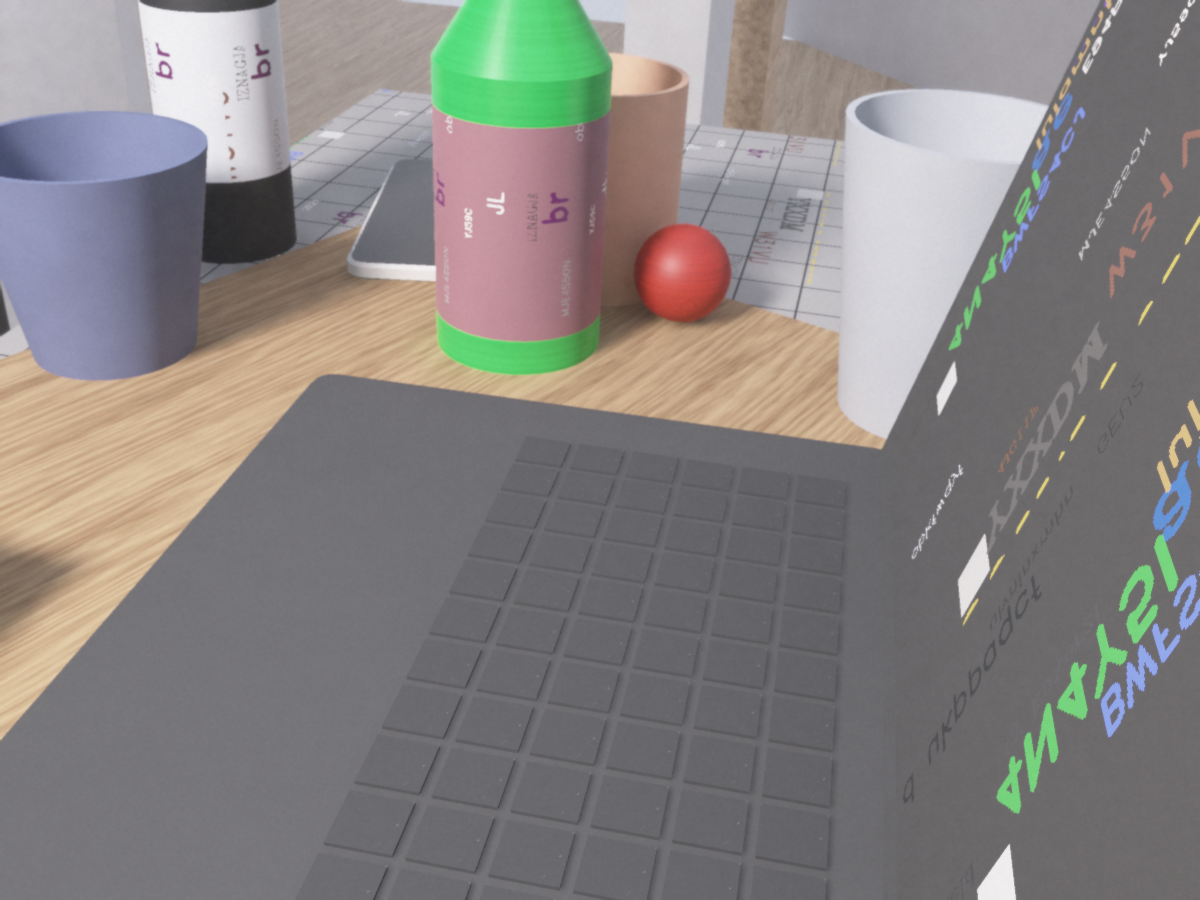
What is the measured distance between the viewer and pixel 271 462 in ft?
1.361

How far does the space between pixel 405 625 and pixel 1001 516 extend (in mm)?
162

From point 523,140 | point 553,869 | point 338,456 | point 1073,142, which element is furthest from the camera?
point 523,140

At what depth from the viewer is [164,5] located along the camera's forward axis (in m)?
0.532

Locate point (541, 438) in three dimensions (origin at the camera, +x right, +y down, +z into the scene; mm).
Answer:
(-20, -4, 435)

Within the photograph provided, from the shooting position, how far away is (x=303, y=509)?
39.2 centimetres

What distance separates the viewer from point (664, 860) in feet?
0.915

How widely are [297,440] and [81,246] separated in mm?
108

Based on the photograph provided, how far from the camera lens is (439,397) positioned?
18.08 inches

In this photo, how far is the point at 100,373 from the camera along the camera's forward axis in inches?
18.91

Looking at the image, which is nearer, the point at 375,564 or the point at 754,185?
the point at 375,564

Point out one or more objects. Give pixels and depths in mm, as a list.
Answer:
- cup (103, 239): 446 mm

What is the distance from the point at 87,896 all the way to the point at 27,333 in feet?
0.921

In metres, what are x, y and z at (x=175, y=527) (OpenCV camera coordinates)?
(-0.137, 0.025, 0.401)

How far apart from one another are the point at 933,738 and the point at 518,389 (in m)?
0.258

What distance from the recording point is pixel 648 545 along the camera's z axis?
0.383 m

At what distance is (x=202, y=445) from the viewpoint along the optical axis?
0.445 m

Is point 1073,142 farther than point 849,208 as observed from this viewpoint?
No
